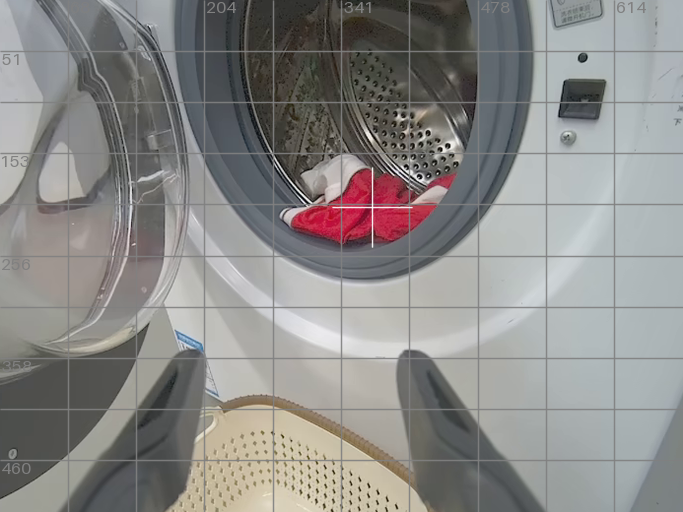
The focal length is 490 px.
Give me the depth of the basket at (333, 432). 0.503 meters.
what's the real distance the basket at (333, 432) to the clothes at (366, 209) 0.236 meters.
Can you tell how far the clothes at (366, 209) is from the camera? 0.484 meters.
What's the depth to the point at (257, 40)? 0.522 meters.
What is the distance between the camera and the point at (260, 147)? 0.537 meters.
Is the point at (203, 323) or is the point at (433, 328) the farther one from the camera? The point at (203, 323).
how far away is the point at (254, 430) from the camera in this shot 0.559 meters.
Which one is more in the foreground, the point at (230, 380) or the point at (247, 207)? The point at (247, 207).
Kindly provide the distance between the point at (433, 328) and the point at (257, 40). 0.354 meters.
